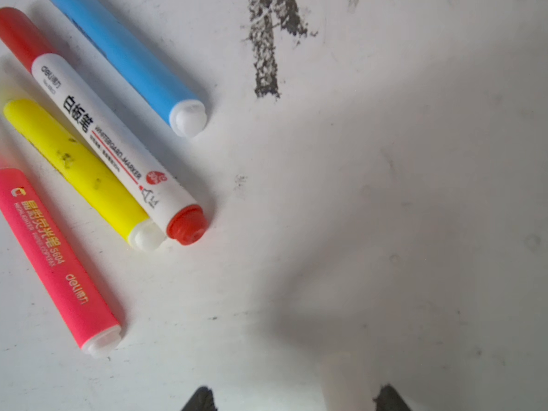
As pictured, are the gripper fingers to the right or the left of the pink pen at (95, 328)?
right
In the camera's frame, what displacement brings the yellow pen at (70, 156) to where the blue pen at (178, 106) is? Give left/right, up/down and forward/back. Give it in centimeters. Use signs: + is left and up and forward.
(-5.1, 1.4, -1.6)
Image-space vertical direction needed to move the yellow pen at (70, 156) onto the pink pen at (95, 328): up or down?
down
